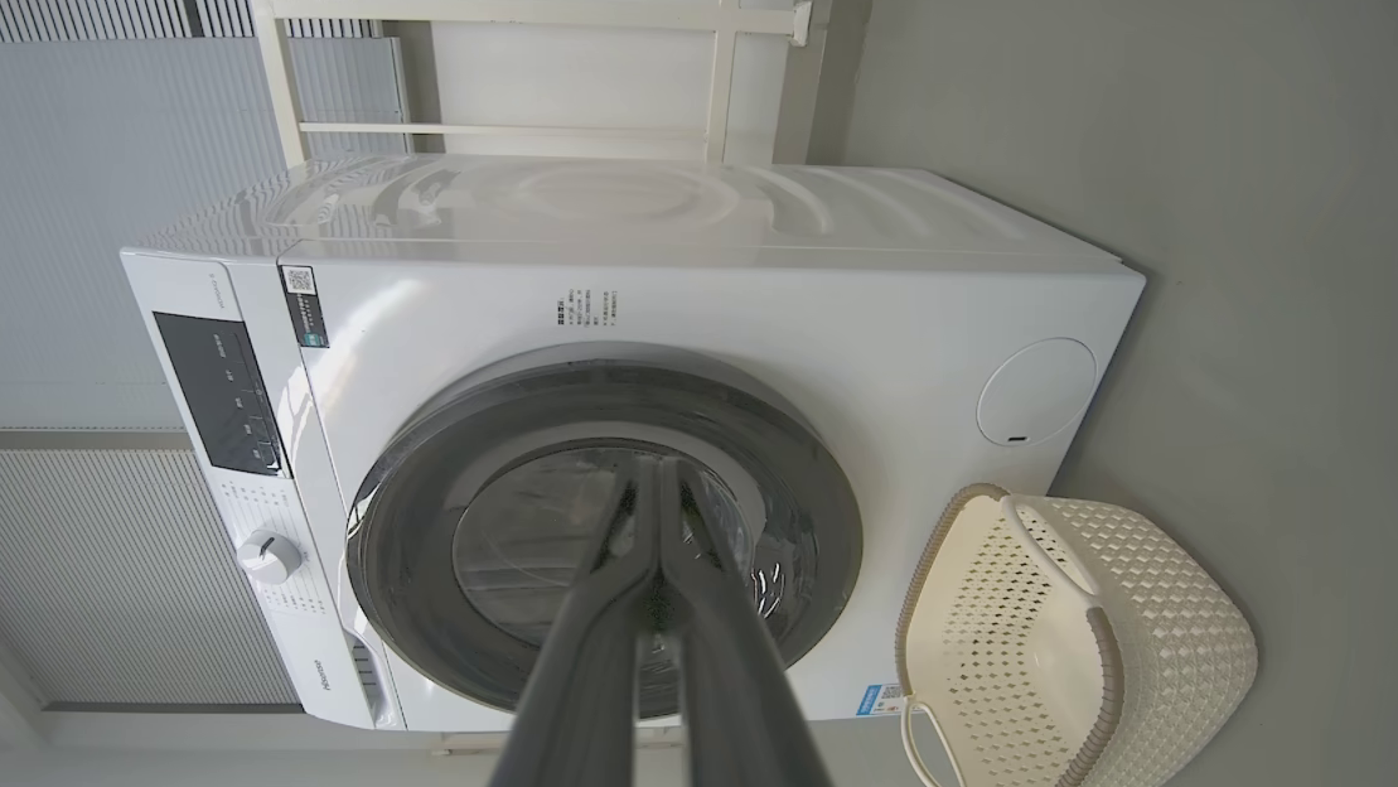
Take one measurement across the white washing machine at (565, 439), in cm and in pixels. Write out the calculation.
Actual size ≈ 73.8 cm
Endpoints: (197, 449), (1075, 427)
Size in pixels = √((1075 − 197)² + (449 − 427)²) = 878 px
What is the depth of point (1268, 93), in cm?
37.7
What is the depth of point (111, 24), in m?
0.98
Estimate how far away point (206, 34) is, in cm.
100.2
